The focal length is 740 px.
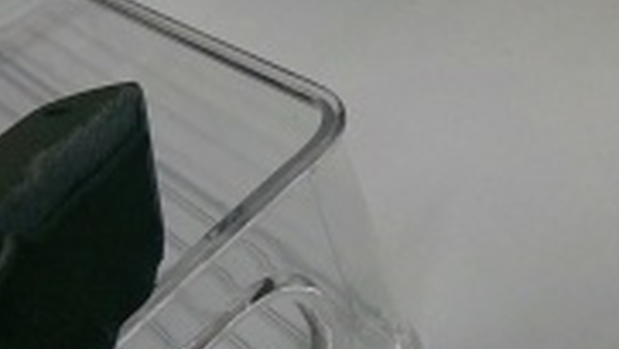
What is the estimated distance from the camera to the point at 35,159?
79 millimetres

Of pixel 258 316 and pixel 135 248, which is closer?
pixel 135 248

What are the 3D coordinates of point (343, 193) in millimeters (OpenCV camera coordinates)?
(6, 3, 123)

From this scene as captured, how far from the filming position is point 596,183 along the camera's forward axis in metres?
0.183

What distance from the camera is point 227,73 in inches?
5.46

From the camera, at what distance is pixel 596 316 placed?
0.159 m

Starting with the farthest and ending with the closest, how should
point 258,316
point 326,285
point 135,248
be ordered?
1. point 258,316
2. point 326,285
3. point 135,248

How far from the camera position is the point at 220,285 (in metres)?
0.111

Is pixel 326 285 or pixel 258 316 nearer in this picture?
pixel 326 285

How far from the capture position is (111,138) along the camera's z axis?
89 millimetres

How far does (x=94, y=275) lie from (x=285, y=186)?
3.5 centimetres

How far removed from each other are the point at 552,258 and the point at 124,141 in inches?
4.60

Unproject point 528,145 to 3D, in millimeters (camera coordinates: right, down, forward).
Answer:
(61, -8, 199)

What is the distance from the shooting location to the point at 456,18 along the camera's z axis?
0.247 metres

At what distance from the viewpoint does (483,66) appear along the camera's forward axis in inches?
8.91

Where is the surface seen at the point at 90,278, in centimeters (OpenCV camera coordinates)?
(-2.2, 1.1, 8.3)

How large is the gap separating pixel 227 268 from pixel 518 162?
0.111m

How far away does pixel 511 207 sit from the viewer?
7.37 inches

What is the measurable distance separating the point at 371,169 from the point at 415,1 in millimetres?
80

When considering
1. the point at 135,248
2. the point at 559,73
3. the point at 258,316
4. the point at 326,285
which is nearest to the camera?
the point at 135,248

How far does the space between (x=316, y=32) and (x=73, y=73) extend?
97mm
